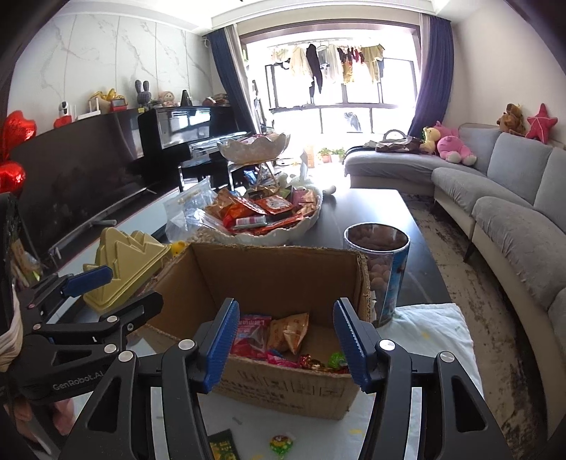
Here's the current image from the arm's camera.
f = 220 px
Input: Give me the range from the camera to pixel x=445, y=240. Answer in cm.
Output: 115.6 cm
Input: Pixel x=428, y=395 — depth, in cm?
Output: 5.3 cm
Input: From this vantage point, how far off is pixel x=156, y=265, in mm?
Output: 356 mm
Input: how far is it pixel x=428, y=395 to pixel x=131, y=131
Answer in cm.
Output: 204.8 cm
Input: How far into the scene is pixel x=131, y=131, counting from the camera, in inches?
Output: 50.4 in
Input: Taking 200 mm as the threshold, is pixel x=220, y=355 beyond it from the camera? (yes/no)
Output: No
